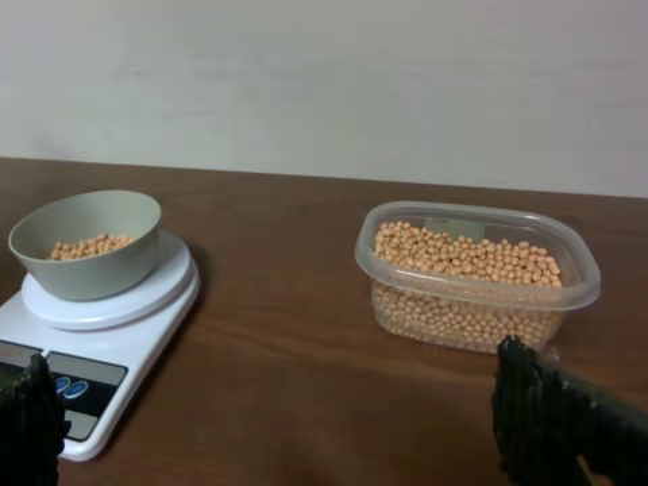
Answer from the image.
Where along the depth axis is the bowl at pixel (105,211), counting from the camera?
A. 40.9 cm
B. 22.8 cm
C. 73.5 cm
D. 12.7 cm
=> A
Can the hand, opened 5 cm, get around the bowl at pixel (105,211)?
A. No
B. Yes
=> A
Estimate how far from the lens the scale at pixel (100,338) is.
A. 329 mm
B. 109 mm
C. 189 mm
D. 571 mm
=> A
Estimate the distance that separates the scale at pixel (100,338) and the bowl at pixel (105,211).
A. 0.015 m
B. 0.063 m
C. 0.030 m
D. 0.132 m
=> D
